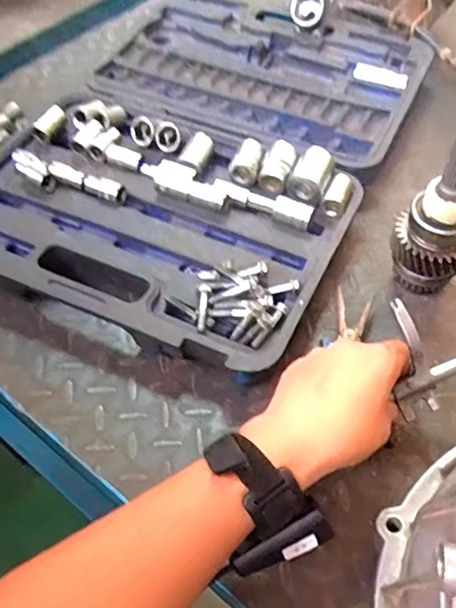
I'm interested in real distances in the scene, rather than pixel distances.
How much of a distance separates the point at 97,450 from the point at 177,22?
1.816 ft

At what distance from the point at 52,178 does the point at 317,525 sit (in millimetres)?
424

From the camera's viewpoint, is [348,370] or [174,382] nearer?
[348,370]

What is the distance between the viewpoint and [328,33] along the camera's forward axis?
0.723 meters

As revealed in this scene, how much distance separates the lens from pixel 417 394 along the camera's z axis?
42.8 centimetres

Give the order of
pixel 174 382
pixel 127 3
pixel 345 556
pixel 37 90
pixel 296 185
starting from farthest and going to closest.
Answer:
1. pixel 127 3
2. pixel 37 90
3. pixel 296 185
4. pixel 174 382
5. pixel 345 556

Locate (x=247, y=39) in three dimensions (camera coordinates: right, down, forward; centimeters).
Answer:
(2.6, -32.2, 71.9)

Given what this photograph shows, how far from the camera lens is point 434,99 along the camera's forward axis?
0.693 meters

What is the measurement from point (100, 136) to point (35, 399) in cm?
28.1

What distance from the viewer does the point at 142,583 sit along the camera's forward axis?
11.63 inches

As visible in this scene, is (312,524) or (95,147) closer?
(312,524)

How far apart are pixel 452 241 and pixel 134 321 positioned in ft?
0.925

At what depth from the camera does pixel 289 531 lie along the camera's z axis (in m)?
0.345

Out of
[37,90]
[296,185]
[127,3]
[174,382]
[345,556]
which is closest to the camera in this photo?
[345,556]

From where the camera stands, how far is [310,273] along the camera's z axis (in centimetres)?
51.8

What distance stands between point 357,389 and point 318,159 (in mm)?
293

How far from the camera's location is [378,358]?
1.216 feet

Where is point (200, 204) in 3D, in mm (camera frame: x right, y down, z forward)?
(-26, -97, 560)

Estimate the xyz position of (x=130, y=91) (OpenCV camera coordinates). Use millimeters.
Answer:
(-109, -235, 656)

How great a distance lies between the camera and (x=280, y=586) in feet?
1.250

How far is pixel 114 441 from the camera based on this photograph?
17.76 inches

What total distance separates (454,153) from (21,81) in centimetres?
49.1

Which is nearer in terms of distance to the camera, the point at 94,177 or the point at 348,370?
the point at 348,370
